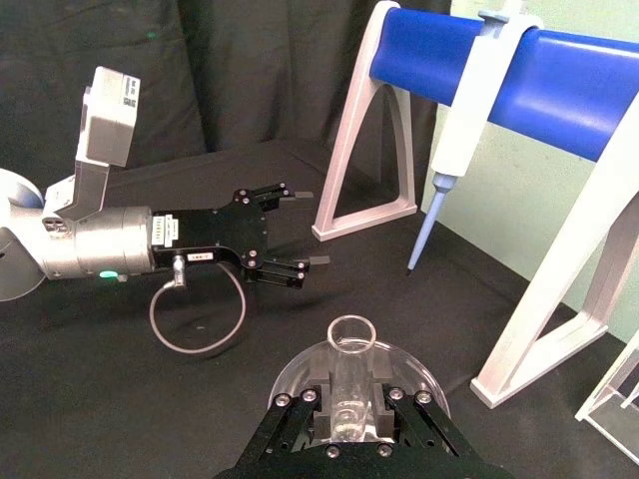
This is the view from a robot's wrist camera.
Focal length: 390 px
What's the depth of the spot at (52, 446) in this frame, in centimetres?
Roughly 30 centimetres.

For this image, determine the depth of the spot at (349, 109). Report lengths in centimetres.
Roughly 45 centimetres.

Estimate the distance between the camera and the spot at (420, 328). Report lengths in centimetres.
Roughly 41 centimetres.

